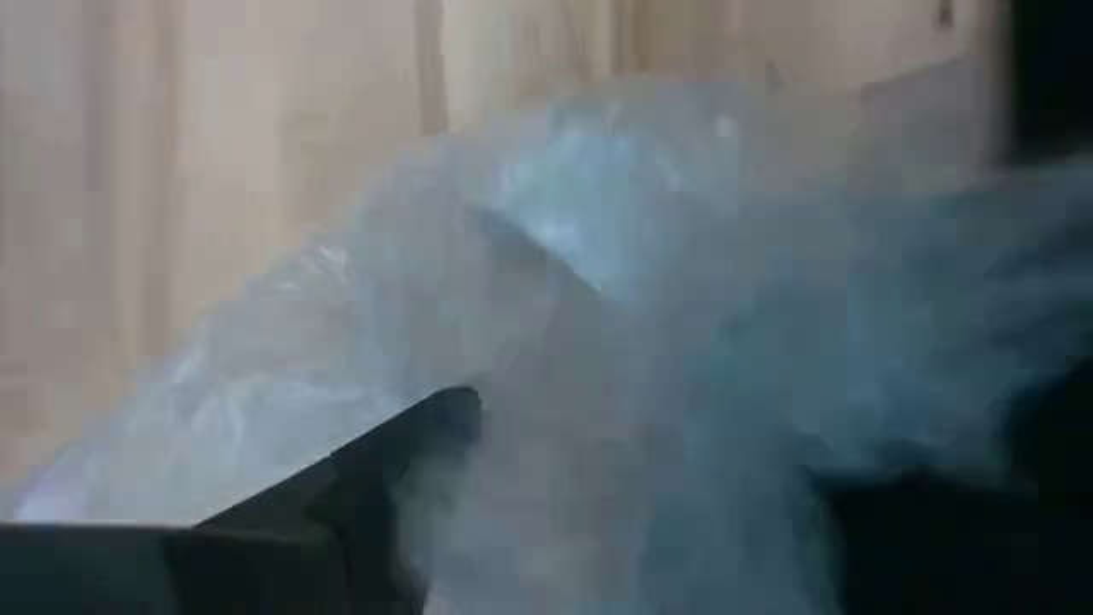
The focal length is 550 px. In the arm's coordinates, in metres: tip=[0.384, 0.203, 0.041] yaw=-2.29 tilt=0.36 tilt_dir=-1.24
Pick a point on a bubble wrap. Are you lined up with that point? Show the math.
Bubble wrap: at (683, 308)
Spot straight below the gripper: (569, 380)
Gap right in the image ≈ 0.029 m
Gap up in the image ≈ 0.017 m
Image right, in the arm's axes = (cos(yaw), sin(yaw)) = (cos(-2.29), sin(-2.29)) = (-0.659, -0.752)
Image up, in the arm's axes = (-sin(yaw), cos(yaw)) = (0.752, -0.659)
Move = gap right × image right + gap up × image up = 0.029 × (-0.659, -0.752) + 0.017 × (0.752, -0.659) = (-0.006, -0.033) m
Target = tip + move = (0.384, 0.203) + (-0.006, -0.033) = (0.378, 0.170) m
Distance to move = √((-0.006)² + (-0.033)²) = 0.034 m
Lined up (within 0.02 m)? 0.034 ≥ 0.02, so no
